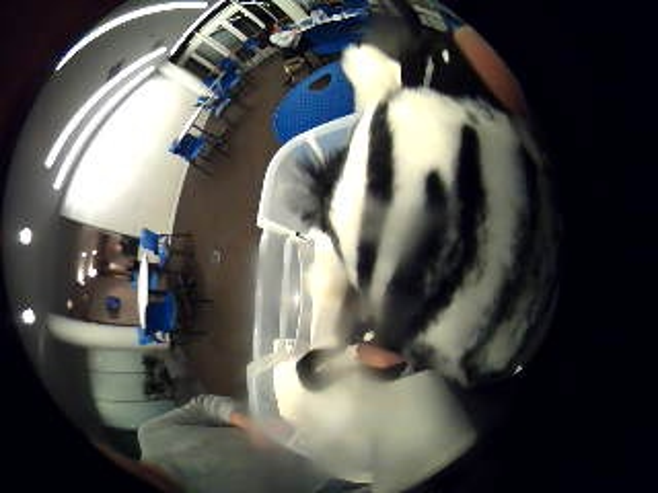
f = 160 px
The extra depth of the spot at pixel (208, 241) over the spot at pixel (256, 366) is 1.8 metres.
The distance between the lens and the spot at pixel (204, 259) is 1.9 metres.
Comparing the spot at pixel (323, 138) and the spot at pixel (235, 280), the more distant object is the spot at pixel (235, 280).
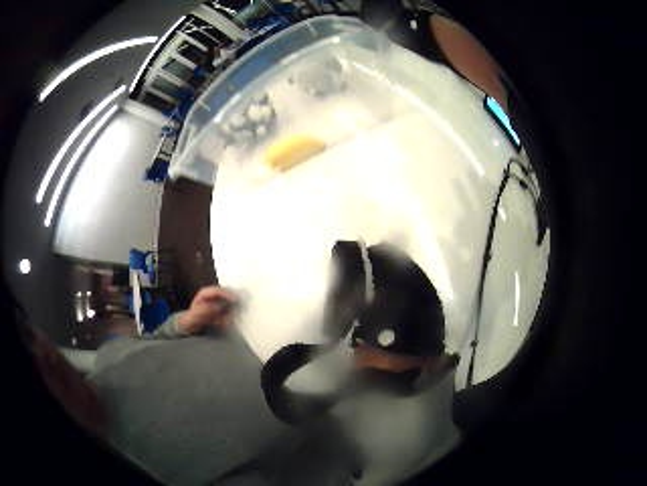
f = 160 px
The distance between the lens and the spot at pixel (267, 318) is 0.3 metres.
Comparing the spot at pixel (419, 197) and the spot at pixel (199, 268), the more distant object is the spot at pixel (199, 268).
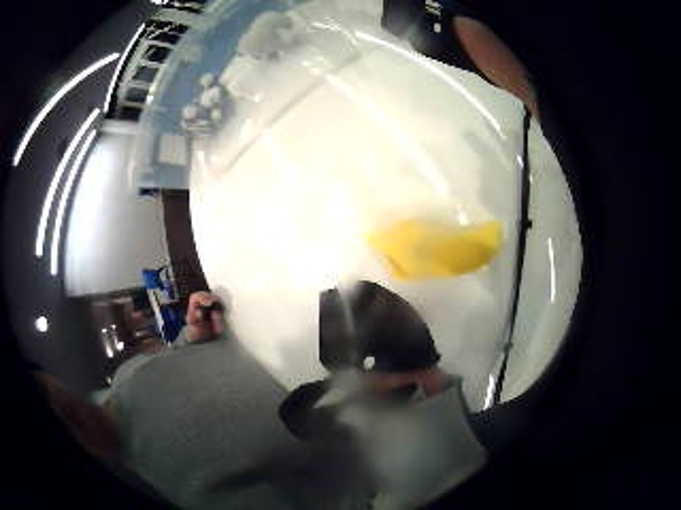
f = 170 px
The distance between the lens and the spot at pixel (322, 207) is 0.2 metres.
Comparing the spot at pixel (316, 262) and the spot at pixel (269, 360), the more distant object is the spot at pixel (269, 360).
